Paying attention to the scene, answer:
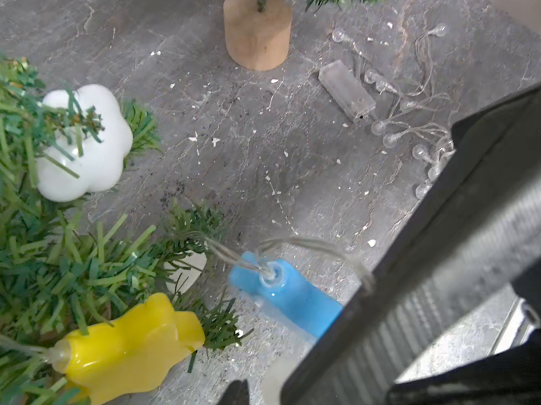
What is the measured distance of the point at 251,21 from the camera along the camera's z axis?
0.391 metres

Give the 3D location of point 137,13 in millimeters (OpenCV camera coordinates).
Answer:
(-169, -231, 460)

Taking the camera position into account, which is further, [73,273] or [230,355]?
[230,355]

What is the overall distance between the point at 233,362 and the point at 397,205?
8.99 inches

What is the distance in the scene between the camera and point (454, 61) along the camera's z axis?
46.0 cm

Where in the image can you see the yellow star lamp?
[135,344]

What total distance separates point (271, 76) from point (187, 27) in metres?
0.130

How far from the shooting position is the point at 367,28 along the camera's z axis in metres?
0.474

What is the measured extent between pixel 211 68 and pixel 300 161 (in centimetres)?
16.3

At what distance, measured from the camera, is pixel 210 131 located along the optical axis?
1.279 feet

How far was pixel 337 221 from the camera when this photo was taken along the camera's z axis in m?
0.350

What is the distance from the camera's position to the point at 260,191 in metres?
0.361

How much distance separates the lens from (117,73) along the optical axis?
1.369ft

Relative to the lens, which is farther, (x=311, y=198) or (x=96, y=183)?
(x=311, y=198)

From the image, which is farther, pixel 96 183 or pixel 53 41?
pixel 53 41

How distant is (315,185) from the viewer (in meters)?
0.366

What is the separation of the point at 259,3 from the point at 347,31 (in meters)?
0.148

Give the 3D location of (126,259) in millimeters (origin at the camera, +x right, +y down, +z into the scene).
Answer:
(-60, 23, 147)
